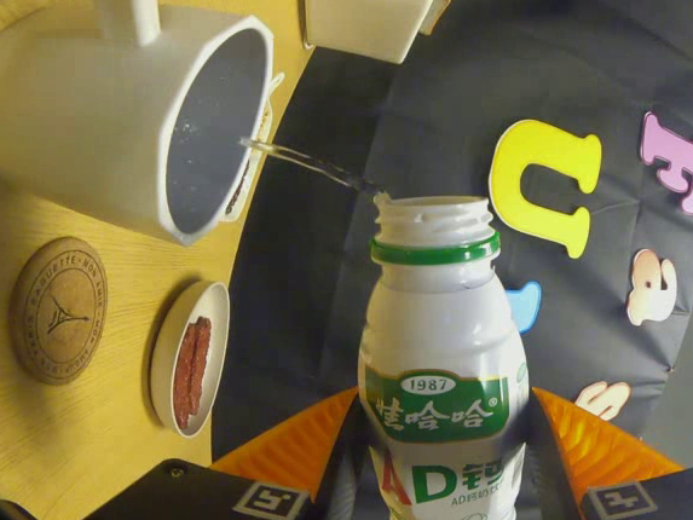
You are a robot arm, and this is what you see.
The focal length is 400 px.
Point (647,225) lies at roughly 891 mm from the camera.
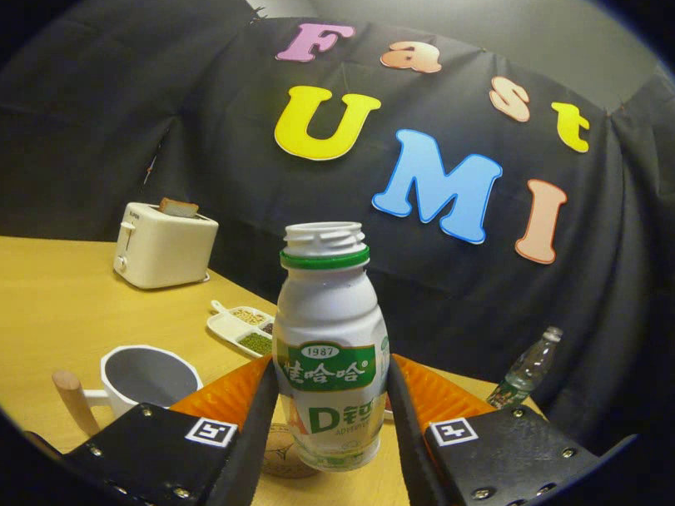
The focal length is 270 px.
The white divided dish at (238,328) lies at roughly 444 mm from the camera.
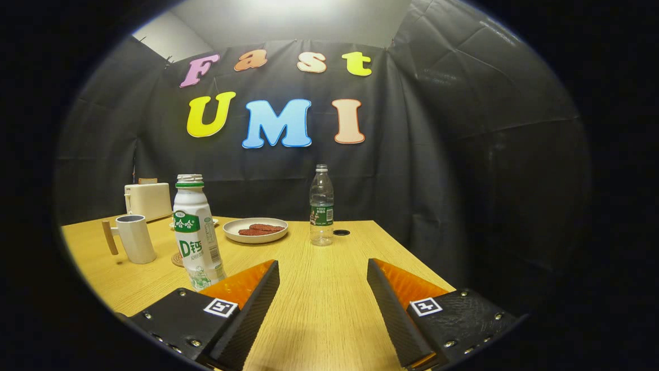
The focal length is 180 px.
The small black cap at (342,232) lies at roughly 546 mm from the camera.
